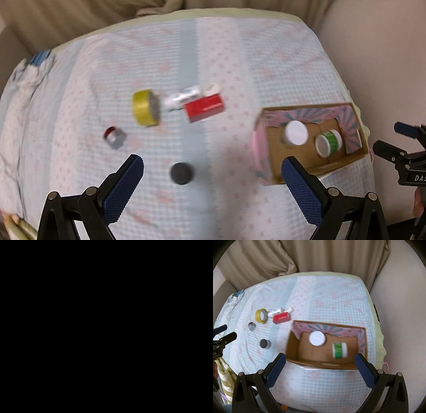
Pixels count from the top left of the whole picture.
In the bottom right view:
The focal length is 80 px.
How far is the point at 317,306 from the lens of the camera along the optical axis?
463mm

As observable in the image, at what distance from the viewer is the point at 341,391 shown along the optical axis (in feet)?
0.94

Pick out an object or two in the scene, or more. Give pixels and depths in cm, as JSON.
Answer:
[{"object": "green jar", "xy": [339, 350], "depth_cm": 30.4}, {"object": "white jar", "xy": [316, 338], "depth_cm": 35.2}]

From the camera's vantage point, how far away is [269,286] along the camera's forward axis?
60.1cm

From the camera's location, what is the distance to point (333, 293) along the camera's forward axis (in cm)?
48.9

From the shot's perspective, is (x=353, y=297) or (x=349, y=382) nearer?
(x=349, y=382)

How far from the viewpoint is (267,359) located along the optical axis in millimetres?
368

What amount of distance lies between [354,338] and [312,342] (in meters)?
0.20

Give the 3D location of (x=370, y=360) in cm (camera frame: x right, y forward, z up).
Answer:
(24.9, 32.4, -14.4)

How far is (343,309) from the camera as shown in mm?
441

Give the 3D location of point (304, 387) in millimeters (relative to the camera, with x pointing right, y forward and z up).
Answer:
(-68, 308, -260)

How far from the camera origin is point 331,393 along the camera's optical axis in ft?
0.94

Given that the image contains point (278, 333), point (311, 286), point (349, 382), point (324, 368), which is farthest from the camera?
point (311, 286)

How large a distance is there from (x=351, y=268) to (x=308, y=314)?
0.67 metres

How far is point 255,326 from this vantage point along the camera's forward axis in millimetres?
453

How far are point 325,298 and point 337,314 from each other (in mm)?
139

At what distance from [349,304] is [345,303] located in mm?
24

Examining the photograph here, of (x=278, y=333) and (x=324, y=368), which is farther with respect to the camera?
(x=278, y=333)
